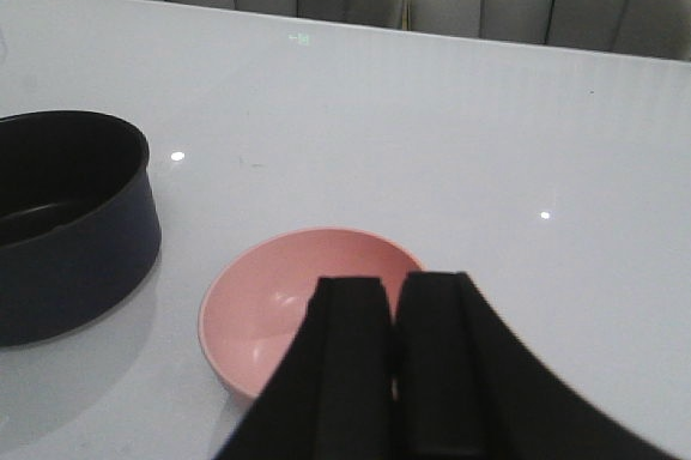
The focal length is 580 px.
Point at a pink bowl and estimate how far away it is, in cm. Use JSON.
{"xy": [277, 297], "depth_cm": 38.2}
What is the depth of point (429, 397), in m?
0.084
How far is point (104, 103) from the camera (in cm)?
66.5
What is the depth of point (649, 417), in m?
0.338
